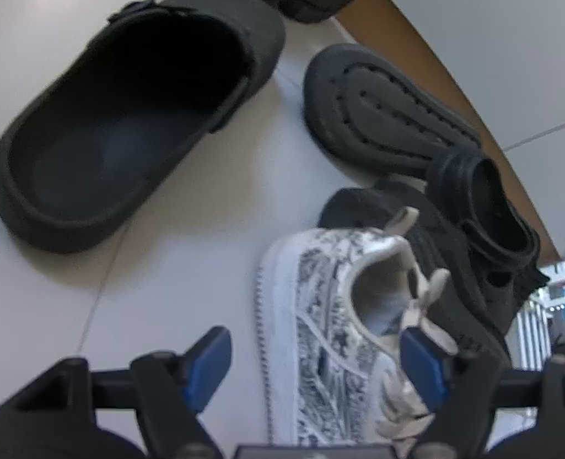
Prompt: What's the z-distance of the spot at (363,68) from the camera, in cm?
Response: Roughly 38.9 cm from the viewpoint.

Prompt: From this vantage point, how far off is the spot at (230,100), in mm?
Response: Looks like 236 mm.

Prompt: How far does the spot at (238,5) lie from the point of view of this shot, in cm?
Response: The depth is 29.7 cm.

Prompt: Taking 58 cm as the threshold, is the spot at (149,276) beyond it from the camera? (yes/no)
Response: No

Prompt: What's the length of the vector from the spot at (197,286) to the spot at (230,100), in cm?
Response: Estimated: 12.8 cm.

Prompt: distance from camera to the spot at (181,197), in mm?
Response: About 294 mm.

